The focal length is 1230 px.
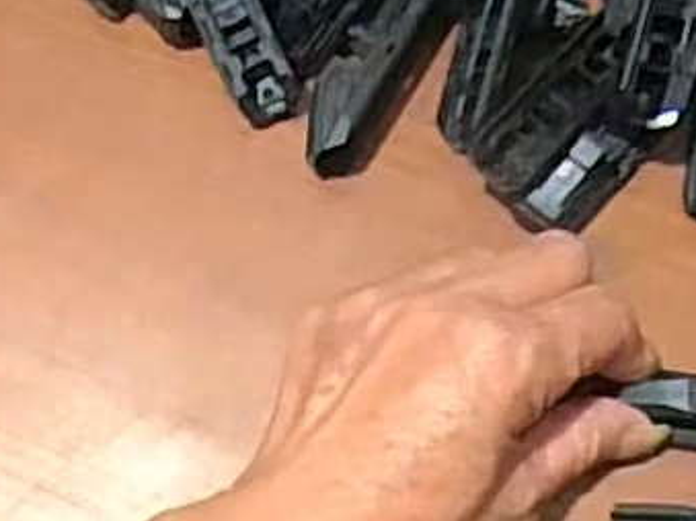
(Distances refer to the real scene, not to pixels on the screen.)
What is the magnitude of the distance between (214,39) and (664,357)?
6.65 inches

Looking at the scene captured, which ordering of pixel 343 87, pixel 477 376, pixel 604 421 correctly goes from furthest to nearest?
pixel 343 87, pixel 604 421, pixel 477 376

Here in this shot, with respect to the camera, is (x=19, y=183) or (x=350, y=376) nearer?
(x=350, y=376)

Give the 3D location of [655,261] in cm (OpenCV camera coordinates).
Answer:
(9.4, 0.0, 38.4)

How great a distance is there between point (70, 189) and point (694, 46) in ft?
0.643

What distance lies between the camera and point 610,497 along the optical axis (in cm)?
35.3

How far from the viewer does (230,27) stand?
0.391 m

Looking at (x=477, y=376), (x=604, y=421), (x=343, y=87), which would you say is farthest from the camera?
(x=343, y=87)

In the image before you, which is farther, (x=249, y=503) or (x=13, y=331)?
(x=13, y=331)

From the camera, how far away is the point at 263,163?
1.301ft

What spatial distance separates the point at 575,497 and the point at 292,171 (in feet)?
0.439

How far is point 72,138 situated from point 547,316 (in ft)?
0.566

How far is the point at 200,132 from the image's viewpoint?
39.9 cm

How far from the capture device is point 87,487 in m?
0.359

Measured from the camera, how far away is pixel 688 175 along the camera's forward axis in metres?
0.389

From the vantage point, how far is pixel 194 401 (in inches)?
14.56

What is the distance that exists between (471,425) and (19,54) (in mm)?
208

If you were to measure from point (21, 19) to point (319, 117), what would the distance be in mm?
112

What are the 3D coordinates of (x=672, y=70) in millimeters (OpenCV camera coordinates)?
(95, -56, 370)

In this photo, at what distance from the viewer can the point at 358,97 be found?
1.254 feet

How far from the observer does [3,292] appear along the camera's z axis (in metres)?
0.381

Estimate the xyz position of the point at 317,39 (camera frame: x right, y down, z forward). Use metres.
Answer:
(-0.010, -0.069, 0.391)
